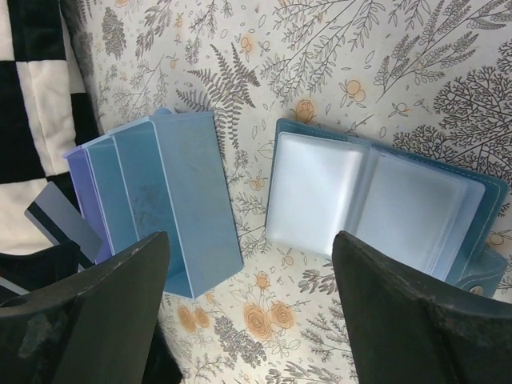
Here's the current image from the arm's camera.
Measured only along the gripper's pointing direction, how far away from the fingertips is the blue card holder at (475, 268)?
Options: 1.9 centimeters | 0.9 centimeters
1.9 centimeters
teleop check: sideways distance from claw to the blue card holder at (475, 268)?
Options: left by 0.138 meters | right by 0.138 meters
right by 0.138 meters
